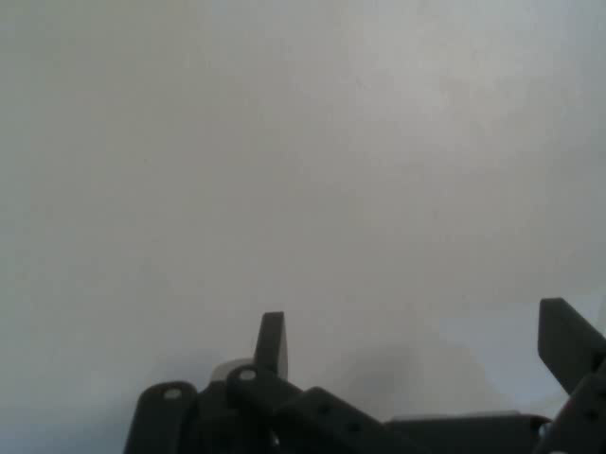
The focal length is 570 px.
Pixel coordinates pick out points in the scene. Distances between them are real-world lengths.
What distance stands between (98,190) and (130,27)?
0.250 ft

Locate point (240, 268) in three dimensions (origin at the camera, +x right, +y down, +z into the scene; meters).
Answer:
(-0.031, 0.020, 0.275)

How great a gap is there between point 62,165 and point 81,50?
0.053 metres

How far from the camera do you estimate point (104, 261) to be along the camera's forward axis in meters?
0.266

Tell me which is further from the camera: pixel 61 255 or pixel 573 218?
pixel 573 218

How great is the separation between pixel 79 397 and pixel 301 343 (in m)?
0.105

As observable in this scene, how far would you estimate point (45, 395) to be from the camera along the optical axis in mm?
263

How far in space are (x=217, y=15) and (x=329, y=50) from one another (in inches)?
2.17

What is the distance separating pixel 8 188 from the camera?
0.259 m

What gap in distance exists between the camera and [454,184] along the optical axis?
290 mm

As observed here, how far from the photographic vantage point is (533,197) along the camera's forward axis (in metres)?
0.297

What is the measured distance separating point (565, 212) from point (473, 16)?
111 millimetres

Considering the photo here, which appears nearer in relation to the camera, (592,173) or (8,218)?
(8,218)

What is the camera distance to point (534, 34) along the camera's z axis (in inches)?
11.58

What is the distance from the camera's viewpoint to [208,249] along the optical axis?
27.3 centimetres

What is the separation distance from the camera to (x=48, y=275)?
0.262m

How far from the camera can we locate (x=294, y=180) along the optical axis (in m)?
0.278

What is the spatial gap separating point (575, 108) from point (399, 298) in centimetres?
13.5

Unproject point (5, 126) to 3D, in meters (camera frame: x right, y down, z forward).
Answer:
(-0.133, -0.045, 0.258)

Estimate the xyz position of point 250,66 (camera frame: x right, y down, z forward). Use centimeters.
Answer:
(-2.5, -7.6, 27.4)
